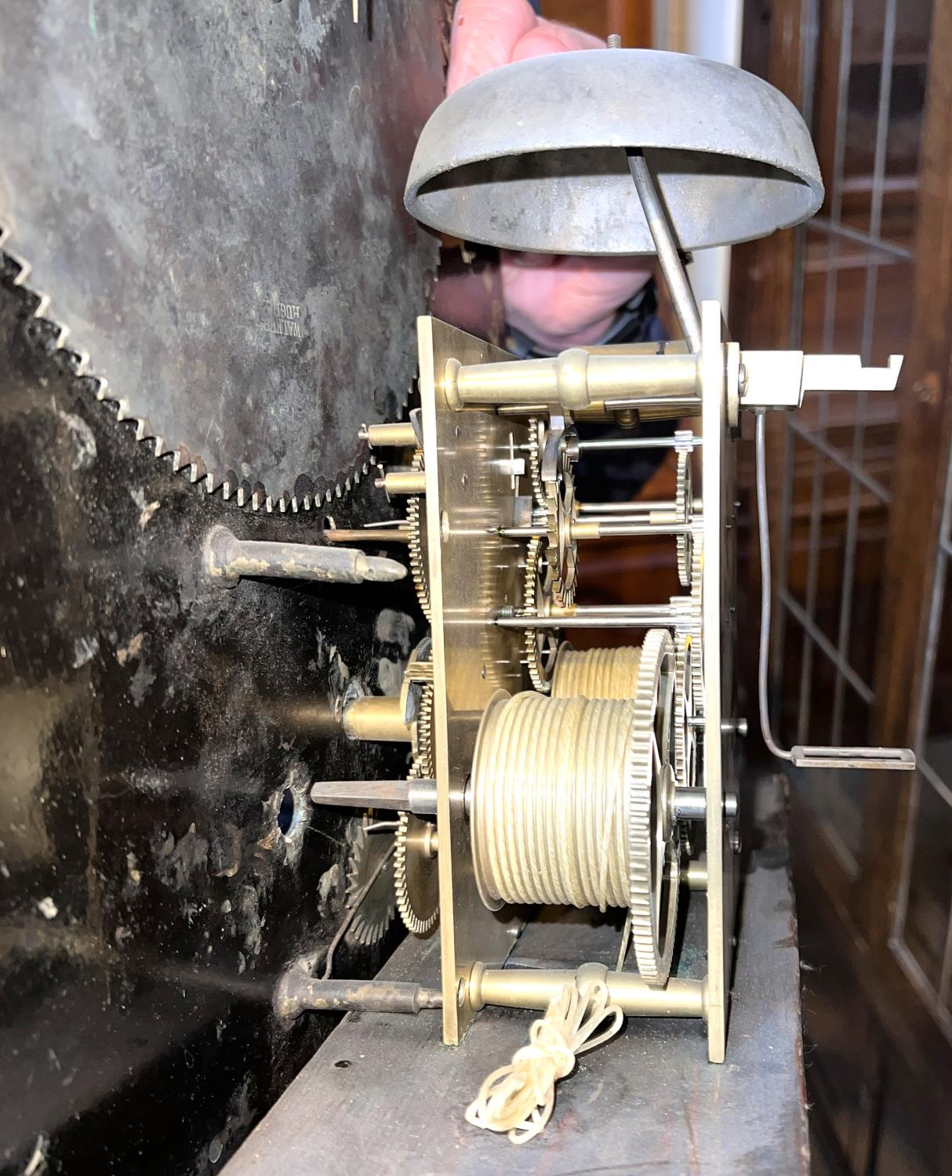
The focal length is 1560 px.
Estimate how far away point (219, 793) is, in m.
0.348
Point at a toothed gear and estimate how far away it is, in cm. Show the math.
Position in the image: (653, 813)
Opposite edges: (653, 629), (653, 985)
Span in the image = 985 - 629 = 356 px
Real span: about 7.8 cm
Depth = focal length * real span / span in the image = 1560 * 7.8 / 356 = 34.2 cm
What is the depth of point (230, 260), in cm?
34.2
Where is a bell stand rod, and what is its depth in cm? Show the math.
Position in the image: (666, 248)
Opposite edges: (634, 147), (699, 350)
Span in the image = sqrt((699 - 634)^2 + (350 - 147)^2) = 213 px
Real span: about 5.3 cm
Depth = focal length * real span / span in the image = 1560 * 5.3 / 213 = 38.8 cm
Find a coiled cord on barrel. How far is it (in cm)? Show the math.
Position in the image: (554, 802)
Opposite edges: (551, 901), (556, 698)
Span in the image = sqrt((556 - 551)^2 + (901 - 698)^2) = 203 px
Real span: about 4.6 cm
Depth = focal length * real span / span in the image = 1560 * 4.6 / 203 = 35.3 cm
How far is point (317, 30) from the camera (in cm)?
38.5
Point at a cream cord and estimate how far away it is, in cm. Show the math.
Position in the image: (544, 1062)
Opposite edges: (490, 1130), (606, 985)
Span in the image = sqrt((606 - 490)^2 + (1130 - 985)^2) = 186 px
Real span: about 3.9 cm
Depth = focal length * real span / span in the image = 1560 * 3.9 / 186 = 32.7 cm
